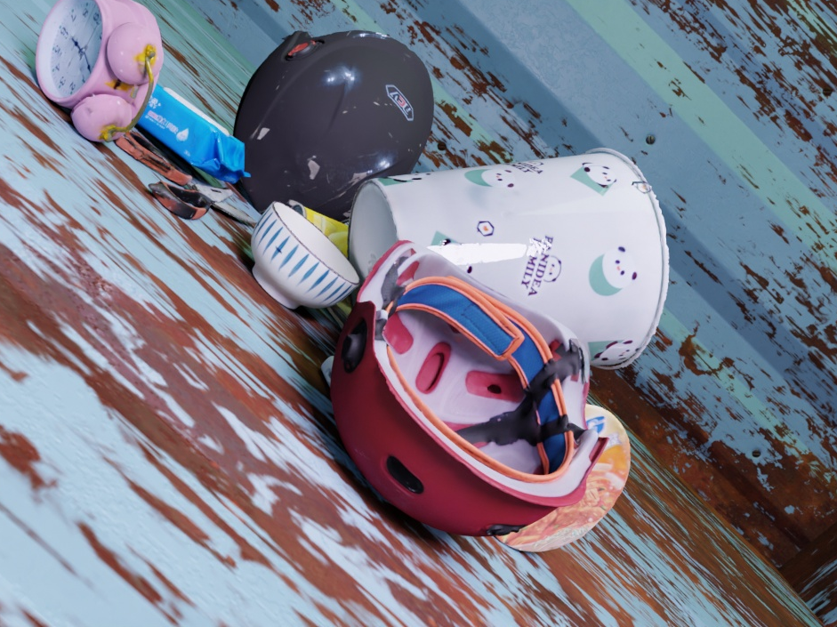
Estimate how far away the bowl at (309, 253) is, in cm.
79.9
